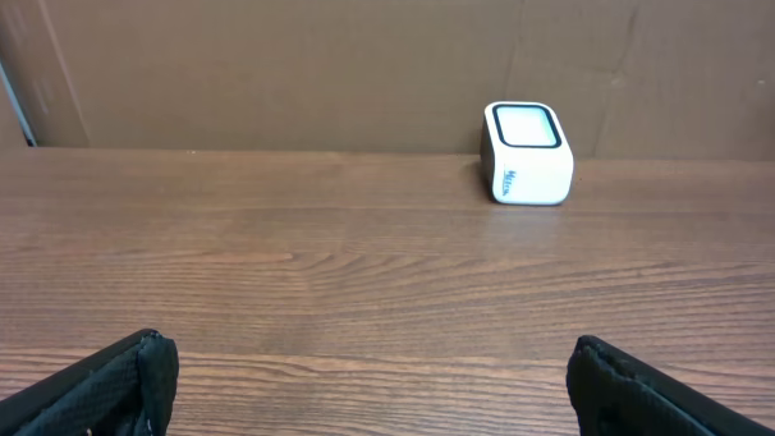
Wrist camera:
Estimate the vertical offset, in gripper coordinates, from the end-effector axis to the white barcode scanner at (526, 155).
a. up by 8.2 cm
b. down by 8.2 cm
b.
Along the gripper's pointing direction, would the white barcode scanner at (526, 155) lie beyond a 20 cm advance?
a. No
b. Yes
b.
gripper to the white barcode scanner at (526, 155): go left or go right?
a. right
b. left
a.
